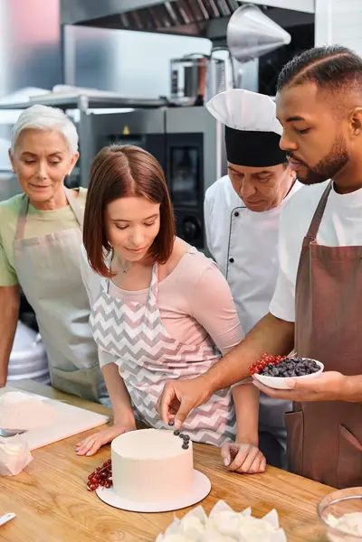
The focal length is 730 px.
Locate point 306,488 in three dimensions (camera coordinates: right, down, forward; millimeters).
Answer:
(271, 470, 1583)

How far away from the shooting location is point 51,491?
1.62 meters

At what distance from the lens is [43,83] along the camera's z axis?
433cm

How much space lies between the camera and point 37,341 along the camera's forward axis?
3.24 metres

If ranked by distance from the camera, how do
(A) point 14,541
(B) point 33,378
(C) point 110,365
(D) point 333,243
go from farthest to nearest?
(B) point 33,378 > (C) point 110,365 > (D) point 333,243 > (A) point 14,541

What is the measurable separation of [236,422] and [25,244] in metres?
0.94

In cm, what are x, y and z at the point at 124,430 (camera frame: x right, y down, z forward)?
(-15, 42, 192)

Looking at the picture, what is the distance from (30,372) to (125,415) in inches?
49.3

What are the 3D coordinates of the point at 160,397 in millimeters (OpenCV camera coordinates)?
(-48, 297, 1714)

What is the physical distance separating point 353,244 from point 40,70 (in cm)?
314

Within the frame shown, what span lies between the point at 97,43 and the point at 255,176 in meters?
2.63

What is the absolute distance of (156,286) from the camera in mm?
1873

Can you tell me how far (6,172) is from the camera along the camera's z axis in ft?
13.7

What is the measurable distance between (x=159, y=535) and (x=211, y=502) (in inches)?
11.2

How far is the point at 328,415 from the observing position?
168 cm

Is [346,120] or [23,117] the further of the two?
[23,117]

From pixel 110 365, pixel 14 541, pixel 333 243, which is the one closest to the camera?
pixel 14 541

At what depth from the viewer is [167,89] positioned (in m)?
4.55

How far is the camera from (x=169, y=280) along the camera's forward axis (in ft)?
6.11

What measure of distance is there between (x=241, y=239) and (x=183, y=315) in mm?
500

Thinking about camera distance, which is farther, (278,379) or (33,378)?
(33,378)

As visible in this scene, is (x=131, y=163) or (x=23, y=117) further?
(x=23, y=117)

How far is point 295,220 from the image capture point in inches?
70.0
